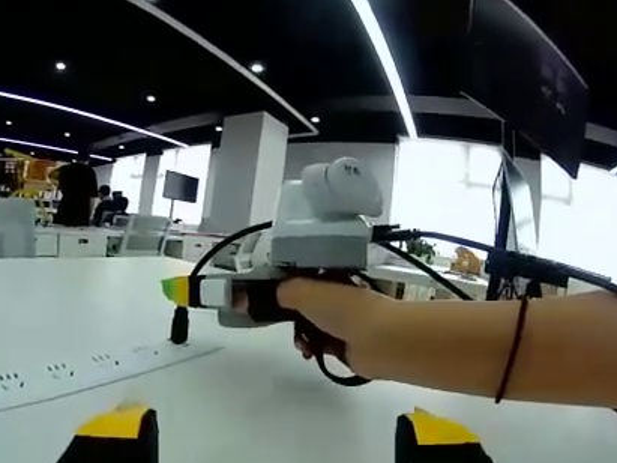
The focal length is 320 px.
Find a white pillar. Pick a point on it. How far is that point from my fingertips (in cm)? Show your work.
Where the fingertips would meet: at (263, 385), depth ≈ 12.4 cm
White pillar: at (251, 155), depth ≈ 409.2 cm
Forward = object depth - fingertip depth = 409.2 - 12.4 = 396.8 cm
Right of the fingertips ≈ -24.6 cm
Down from the fingertips ≈ -148.5 cm
Total distance = √(forward² + right² + down²) = √(396.8² + (-24.6)² + (-148.5)²) = 424.4 cm
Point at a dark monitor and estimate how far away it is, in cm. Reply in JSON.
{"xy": [180, 188], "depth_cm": 394.3}
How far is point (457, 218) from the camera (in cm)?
378.1
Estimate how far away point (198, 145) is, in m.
5.787
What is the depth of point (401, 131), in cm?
417.7
